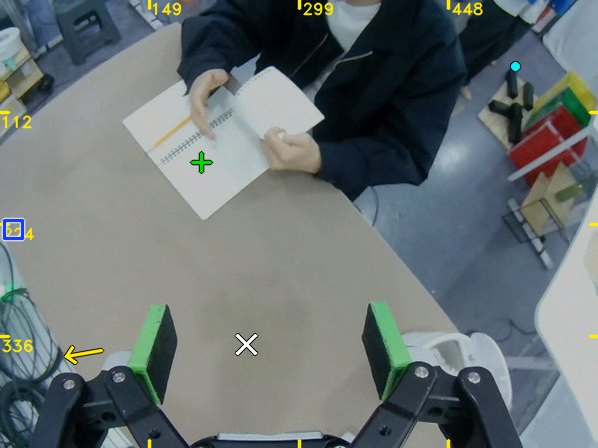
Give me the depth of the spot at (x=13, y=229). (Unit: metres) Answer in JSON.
{"estimate_m": 0.511}
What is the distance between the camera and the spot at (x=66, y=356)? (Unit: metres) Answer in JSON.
{"estimate_m": 0.478}
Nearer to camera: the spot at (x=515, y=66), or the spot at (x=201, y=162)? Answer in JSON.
{"estimate": "spot at (x=201, y=162)"}
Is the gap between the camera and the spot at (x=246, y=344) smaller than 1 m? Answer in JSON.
{"estimate": true}
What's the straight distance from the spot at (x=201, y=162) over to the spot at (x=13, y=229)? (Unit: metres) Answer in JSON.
{"estimate_m": 0.422}
